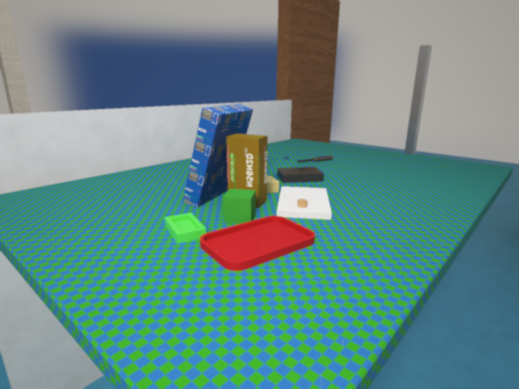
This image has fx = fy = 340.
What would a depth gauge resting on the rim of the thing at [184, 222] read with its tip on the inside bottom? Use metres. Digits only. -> 0.008
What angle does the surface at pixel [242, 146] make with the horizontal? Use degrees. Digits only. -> 90
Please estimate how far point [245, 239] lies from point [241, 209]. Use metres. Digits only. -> 0.070
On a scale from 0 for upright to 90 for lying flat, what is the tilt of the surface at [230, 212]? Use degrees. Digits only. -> 0
